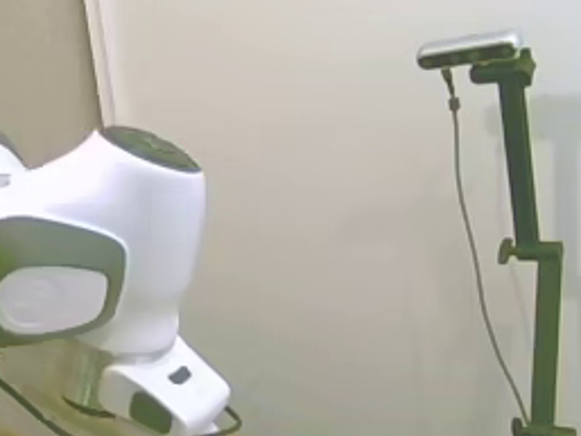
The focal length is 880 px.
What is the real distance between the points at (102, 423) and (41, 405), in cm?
5.3
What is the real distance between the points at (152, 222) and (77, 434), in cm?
18.8
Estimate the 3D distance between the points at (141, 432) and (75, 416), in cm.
6.7
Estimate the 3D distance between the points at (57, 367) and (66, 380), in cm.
1.2
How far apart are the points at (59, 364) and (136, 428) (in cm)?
6.7
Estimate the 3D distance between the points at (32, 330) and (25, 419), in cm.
16.6
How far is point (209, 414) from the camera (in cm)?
59.2
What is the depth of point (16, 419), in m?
0.67
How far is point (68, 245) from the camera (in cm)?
50.5
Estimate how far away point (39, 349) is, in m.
0.65
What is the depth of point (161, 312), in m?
0.58
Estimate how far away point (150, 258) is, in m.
0.55
